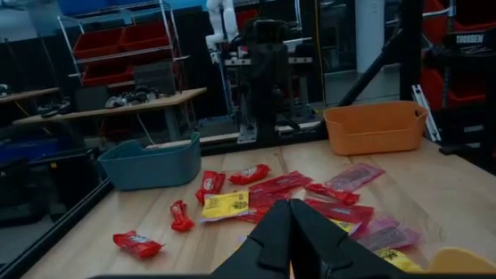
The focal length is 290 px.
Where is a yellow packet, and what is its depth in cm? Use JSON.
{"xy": [226, 205], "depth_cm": 47.4}
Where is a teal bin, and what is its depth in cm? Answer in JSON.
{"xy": [141, 168], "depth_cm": 58.1}
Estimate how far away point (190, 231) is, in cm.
44.3
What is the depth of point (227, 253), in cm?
38.2
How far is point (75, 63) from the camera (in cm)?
331.6
